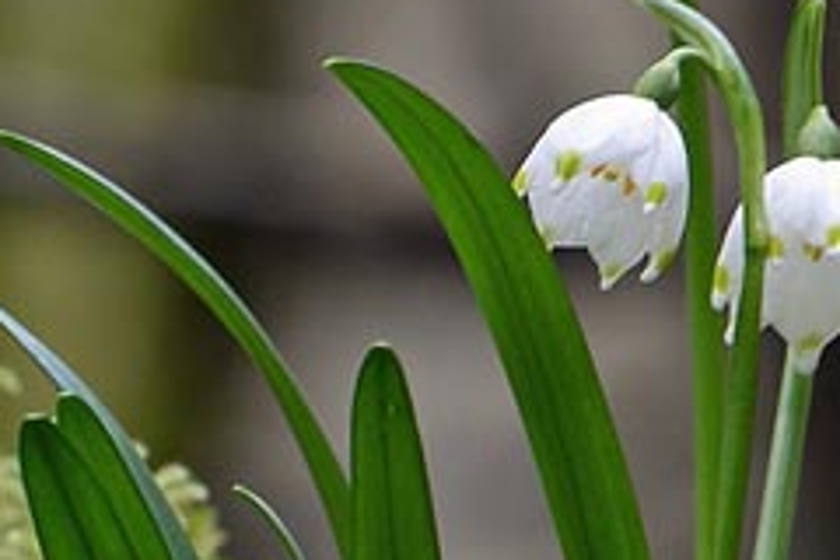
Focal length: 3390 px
Where along the depth axis is the spot at [78, 491], counting from the camera? Use millimetres. Roughly is fine. Say it as you would aloud.
three hundred twenty-four millimetres
How far is the white flower @ [813, 257] from where the picture was taken? Use millimetres. Roughly is fine. Say it as you would aloud.
three hundred thirty millimetres
How far away does the spot at [547, 327] sit from the point where this was shot? Use millimetres. Roughly is fine. Say it as you would aloud.
three hundred forty-six millimetres
